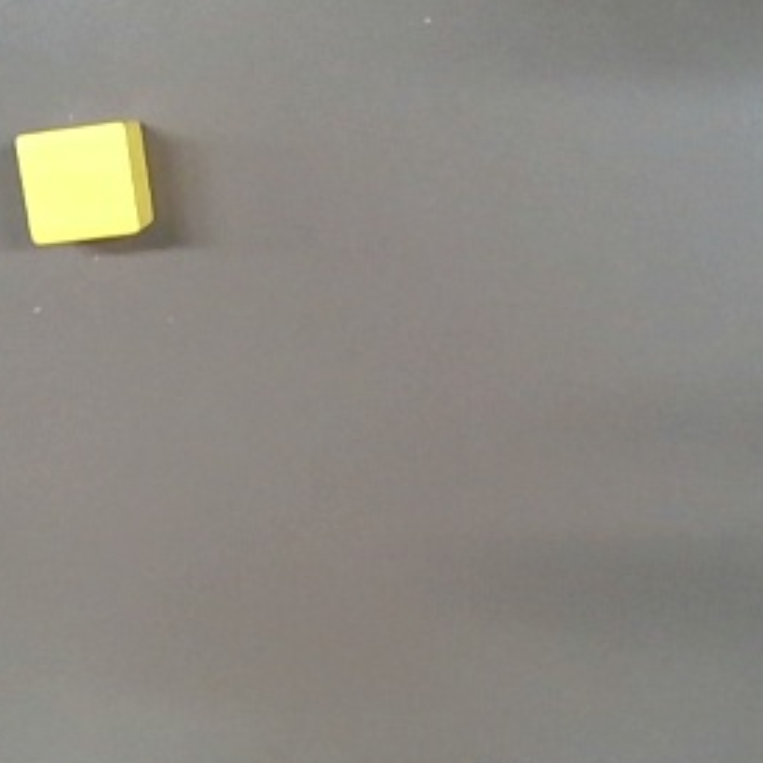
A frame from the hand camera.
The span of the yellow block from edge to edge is 6cm.
